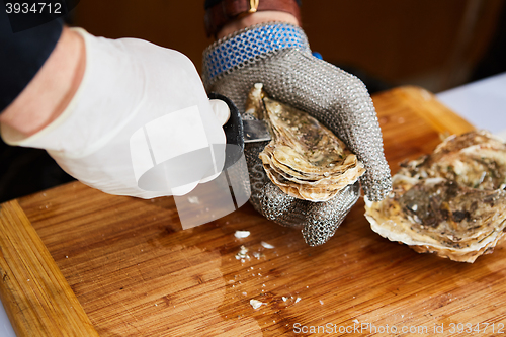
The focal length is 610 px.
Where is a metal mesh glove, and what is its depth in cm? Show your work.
Position in the image: (311, 97)
Opposite edges: (250, 28), (349, 208)
Apparent size = sqrt((349 - 250)^2 + (208 - 28)^2) = 205 px
True size ≈ 16.5 cm
Distance from the camera = focal length * true size / apparent size = 610 * 16.5 / 205 = 49.1 cm
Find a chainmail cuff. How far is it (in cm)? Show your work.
Position in the image: (250, 48)
Opposite edges: (202, 67), (302, 29)
Apparent size = sqrt((302 - 202)^2 + (67 - 29)^2) = 107 px
True size ≈ 8.5 cm
Distance from the camera = focal length * true size / apparent size = 610 * 8.5 / 107 = 48.5 cm
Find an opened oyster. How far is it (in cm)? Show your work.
Position in the image: (303, 151)
Opposite edges: (248, 96), (340, 189)
Apparent size = sqrt((340 - 248)^2 + (189 - 96)^2) = 131 px
True size ≈ 10.2 cm
Distance from the camera = focal length * true size / apparent size = 610 * 10.2 / 131 = 47.5 cm
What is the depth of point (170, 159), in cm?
40.8
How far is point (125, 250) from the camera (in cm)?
49.9
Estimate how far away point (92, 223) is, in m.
0.522
